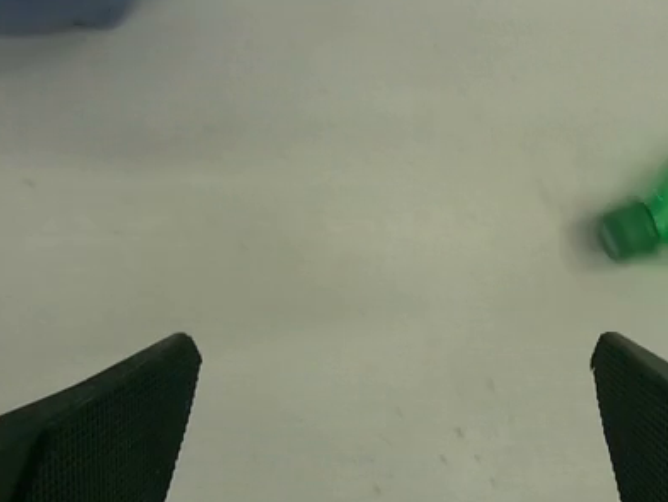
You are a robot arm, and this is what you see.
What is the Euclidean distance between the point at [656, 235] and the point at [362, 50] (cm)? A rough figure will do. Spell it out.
Seventeen centimetres.
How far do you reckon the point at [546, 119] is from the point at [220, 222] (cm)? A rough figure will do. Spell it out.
Eighteen centimetres.
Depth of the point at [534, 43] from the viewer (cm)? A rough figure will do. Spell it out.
Thirty-five centimetres.
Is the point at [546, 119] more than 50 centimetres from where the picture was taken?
No.
